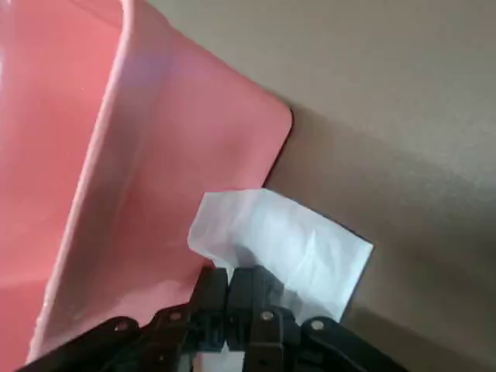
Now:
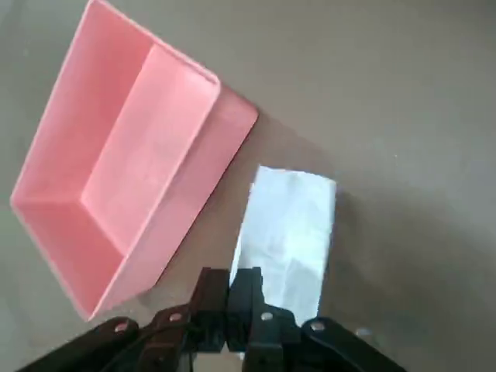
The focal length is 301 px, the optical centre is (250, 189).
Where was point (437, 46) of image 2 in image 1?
out of view
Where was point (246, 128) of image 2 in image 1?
[268, 147]
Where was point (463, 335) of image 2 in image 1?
out of view
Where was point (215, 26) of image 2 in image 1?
out of view
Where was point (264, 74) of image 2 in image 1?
[299, 28]
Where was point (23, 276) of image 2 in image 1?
out of view
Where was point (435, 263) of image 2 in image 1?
out of view
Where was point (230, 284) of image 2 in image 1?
on the gripper
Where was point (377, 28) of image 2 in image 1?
out of view
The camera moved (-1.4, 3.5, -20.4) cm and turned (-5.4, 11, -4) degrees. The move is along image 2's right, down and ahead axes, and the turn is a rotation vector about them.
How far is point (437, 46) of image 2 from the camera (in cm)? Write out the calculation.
Match in image 1: out of view, so can't triangulate
Depth ≈ 28.2 cm
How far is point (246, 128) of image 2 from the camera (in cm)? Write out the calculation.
Match in image 1: (268, 147)
Lens distortion: small
Without the rotation = (268, 147) rotated by (5.4, -11, 4) degrees = (214, 117)
Shift in x = 214 - 246 = -32 px
Pixels from centre = 214 - 250 = -36 px
Depth = (focal length * move right - pixels from centre * move ahead) / shift = (301 * (-1.4) - (-36) * (-20.4)) / (-32) = (-421.4 - 734.4) / (-32) = -1155.8 / (-32) = 36.1 cm
